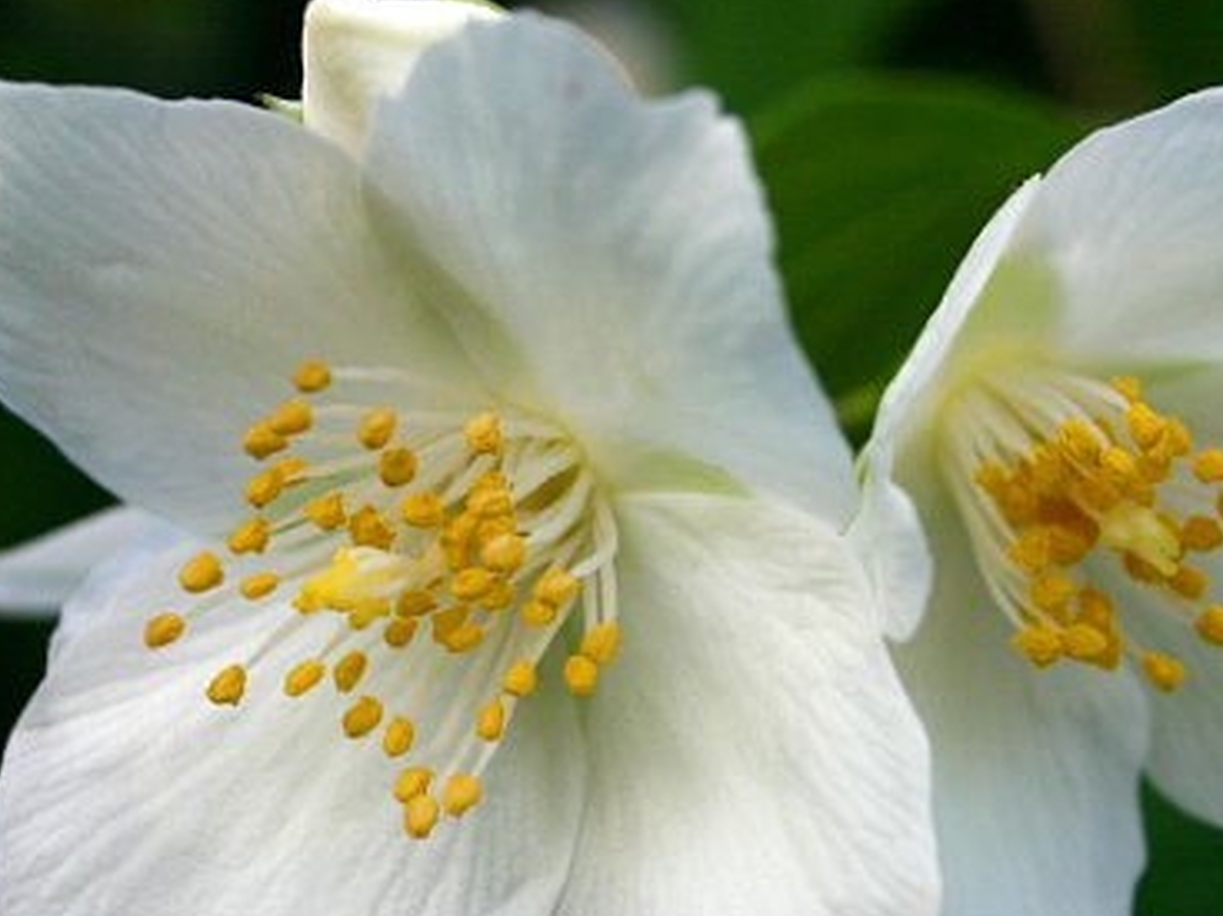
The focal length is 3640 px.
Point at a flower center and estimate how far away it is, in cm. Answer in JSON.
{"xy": [411, 571], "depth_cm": 12.9}
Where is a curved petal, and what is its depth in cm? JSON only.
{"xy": [751, 821], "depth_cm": 12.3}
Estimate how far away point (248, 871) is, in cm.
12.7
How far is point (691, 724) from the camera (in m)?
0.126
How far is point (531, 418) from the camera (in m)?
0.130
